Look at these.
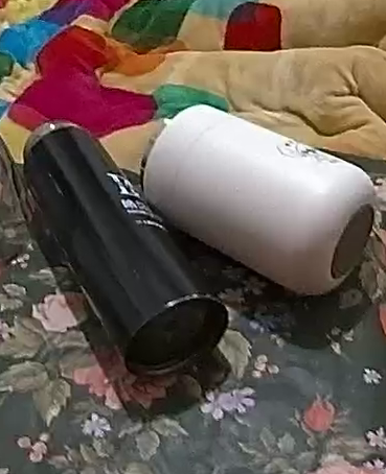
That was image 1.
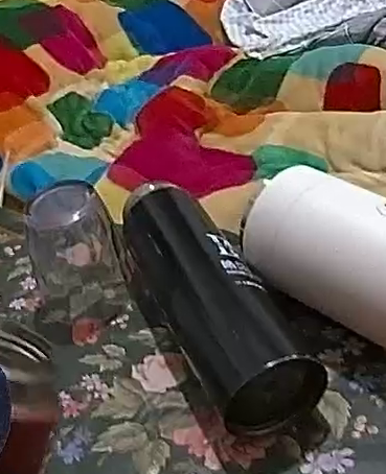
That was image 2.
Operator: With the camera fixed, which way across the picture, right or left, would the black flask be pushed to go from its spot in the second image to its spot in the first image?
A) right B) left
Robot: B
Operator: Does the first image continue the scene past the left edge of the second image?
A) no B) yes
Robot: A
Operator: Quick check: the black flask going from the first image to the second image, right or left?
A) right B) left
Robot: A
